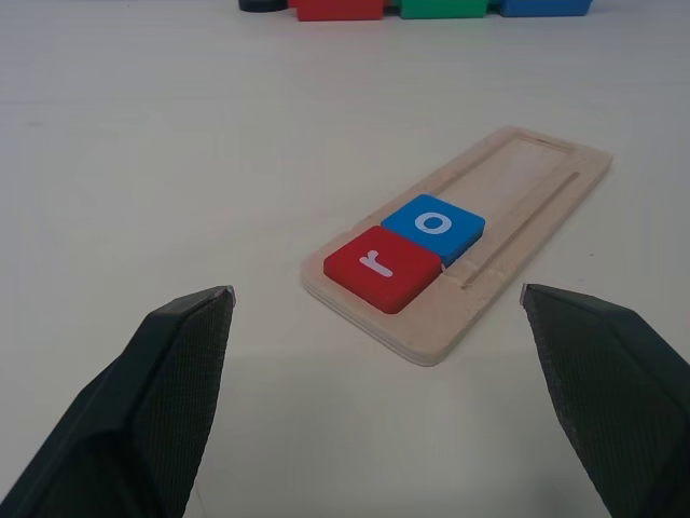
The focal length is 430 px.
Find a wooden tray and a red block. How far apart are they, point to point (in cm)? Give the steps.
Wooden tray: pixel (523, 178), depth ≈ 20.9 cm
Red block: pixel (382, 267), depth ≈ 15.1 cm
Offset across the image ≈ 8.7 cm
Depth offset = 20.9 - 15.1 = 5.8 cm
Total distance = sqrt(offset across the image^2 + depth offset^2) = sqrt(8.7^2 + 5.8^2) = 10.5 cm
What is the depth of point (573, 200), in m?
0.192
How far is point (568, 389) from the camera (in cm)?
8.4
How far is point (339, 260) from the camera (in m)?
0.155
